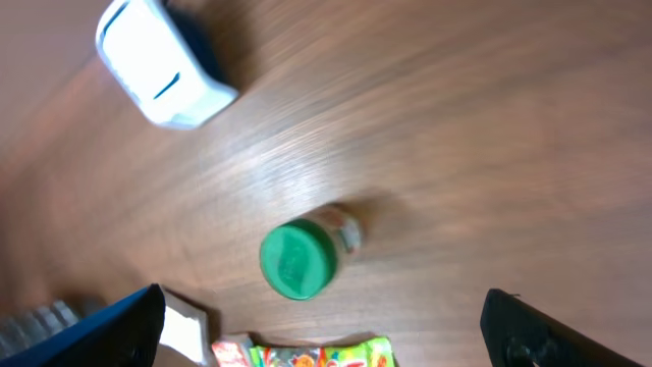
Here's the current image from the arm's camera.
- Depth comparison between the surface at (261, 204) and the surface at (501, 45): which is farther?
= surface at (261, 204)
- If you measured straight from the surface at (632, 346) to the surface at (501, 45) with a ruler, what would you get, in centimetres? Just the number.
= 24.9
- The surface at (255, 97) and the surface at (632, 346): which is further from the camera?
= surface at (255, 97)
